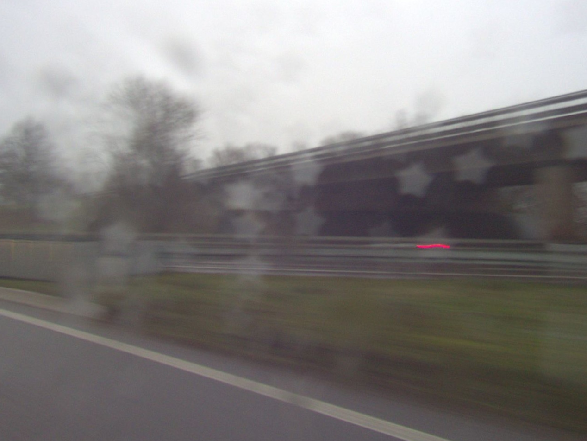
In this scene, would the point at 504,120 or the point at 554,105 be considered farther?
the point at 504,120

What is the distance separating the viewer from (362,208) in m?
45.3

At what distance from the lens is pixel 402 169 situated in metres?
31.8

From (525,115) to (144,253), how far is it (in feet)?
65.7

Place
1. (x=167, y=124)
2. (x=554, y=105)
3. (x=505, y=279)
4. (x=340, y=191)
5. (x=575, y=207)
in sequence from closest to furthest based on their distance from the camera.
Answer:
(x=505, y=279), (x=554, y=105), (x=575, y=207), (x=167, y=124), (x=340, y=191)

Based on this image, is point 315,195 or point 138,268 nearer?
point 138,268

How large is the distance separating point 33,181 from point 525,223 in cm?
5416

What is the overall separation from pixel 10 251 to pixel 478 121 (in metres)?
23.1

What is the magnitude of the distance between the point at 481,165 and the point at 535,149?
28.7ft

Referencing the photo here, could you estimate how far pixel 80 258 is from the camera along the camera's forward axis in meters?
9.26

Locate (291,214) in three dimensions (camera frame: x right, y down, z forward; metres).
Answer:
(-0.22, -0.59, 44.46)

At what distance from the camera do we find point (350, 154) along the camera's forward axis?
33278 millimetres

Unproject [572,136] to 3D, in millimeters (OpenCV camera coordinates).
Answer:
(13544, -3959, 22851)

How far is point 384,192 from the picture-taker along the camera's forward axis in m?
46.8

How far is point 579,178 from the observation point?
23.8 m

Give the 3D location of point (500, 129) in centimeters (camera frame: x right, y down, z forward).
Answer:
(1068, -459, 2414)

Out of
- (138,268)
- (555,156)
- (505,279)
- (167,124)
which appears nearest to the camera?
(505,279)

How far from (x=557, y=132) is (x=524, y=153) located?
188 cm

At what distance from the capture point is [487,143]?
1046 inches

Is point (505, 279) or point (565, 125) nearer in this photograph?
point (505, 279)

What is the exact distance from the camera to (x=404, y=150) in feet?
102

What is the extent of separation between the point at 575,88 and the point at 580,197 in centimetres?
529

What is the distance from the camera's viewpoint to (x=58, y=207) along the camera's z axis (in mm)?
63076
